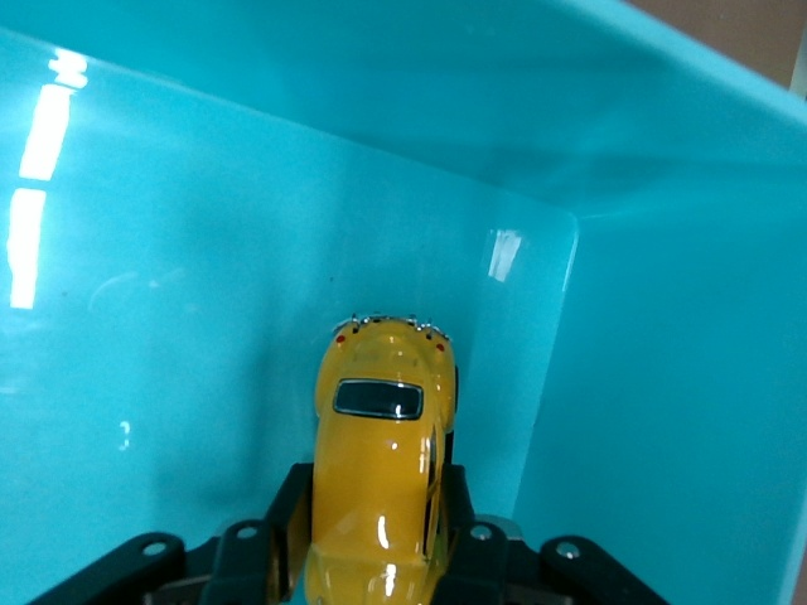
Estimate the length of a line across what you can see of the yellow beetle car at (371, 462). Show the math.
Actual size ≈ 3.8 cm
Edges: (314, 459), (445, 466)
Apparent size = √((445 − 314)² + (466 − 459)²) = 131 px
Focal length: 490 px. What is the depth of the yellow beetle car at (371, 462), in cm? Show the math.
Depth = focal length × actual size / apparent size = 490 × 3.8 / 131 = 14.2 cm
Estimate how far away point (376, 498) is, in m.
0.136
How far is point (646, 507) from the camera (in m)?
0.170
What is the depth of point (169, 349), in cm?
15.7
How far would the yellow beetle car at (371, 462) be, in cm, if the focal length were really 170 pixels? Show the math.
Depth = focal length × actual size / apparent size = 170 × 3.8 / 131 = 4.9 cm
